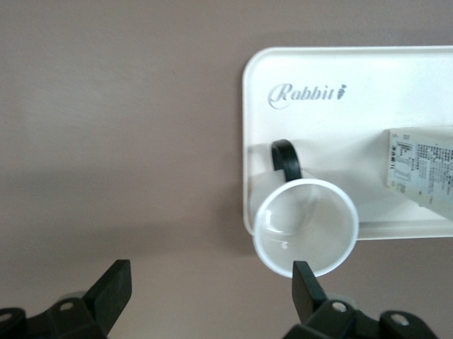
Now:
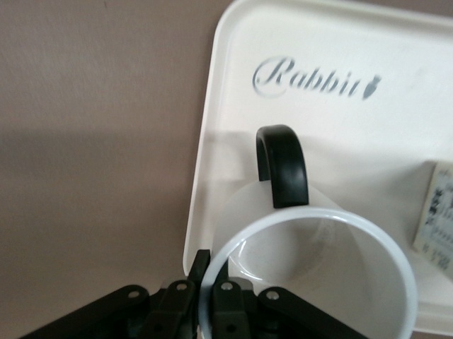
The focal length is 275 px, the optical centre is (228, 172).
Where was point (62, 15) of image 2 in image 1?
[148, 83]
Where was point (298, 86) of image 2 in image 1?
[297, 99]
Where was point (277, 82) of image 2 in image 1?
[284, 99]
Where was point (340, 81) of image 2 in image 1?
[321, 92]
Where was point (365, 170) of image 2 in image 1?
[347, 143]
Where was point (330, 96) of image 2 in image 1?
[317, 101]
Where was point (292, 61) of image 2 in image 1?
[290, 85]
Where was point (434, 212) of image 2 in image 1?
[393, 160]
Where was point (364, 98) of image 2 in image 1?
[338, 99]
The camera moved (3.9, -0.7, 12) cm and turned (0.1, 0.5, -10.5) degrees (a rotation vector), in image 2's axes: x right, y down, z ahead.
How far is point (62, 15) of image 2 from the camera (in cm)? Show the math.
Same point in image 1: (148, 83)
Lens distortion: small
With the camera's turn undone = (148, 83) rotated by (-0.1, -0.5, 10.5) degrees = (163, 70)
Parallax in x = 163 - 62 = 101 px
Pixels from centre = 163 - 228 = -65 px
Depth = (focal length * move right - pixels from centre * move ahead) / parallax = (275 * 3.9 - (-65) * 12) / 101 = (1072.5 - (-780)) / 101 = 1852.5 / 101 = 18.3 cm
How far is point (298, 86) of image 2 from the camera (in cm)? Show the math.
Same point in image 1: (297, 99)
Lens distortion: small
With the camera's turn undone = (297, 99) rotated by (-0.1, -0.5, 10.5) degrees = (306, 113)
Parallax in y = 113 - 86 = 27 px
Pixels from centre = 113 - 172 = -59 px
Depth = (focal length * move down - pixels from centre * move ahead) / parallax = (275 * (-0.7) - (-59) * 12) / 27 = (-192.5 - (-708)) / 27 = 515.5 / 27 = 19.1 cm
